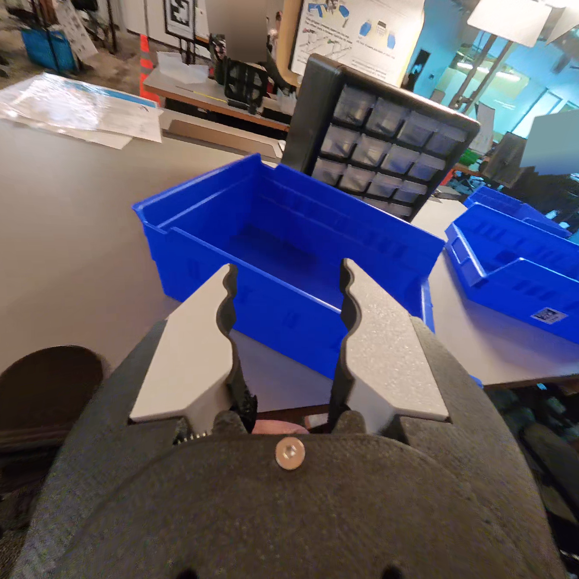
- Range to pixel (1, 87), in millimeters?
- Around 2254 millimeters.
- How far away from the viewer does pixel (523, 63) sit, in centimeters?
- Approximately 463.1 centimeters.
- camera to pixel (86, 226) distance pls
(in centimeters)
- About 28.7 centimeters.
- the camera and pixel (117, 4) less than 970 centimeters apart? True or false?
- true
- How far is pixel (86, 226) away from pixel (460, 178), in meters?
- Estimated: 4.912 meters.
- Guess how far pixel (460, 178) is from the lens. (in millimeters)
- 3843 millimeters.
